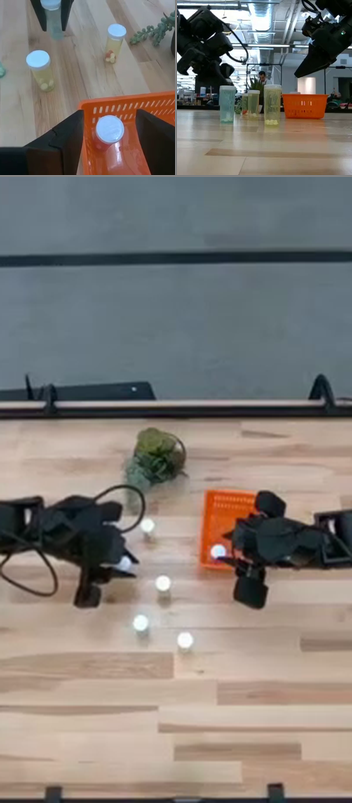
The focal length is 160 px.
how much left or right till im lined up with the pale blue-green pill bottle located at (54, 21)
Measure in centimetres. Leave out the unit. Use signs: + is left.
6.7

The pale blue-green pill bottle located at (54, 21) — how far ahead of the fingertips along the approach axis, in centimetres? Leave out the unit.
13.8

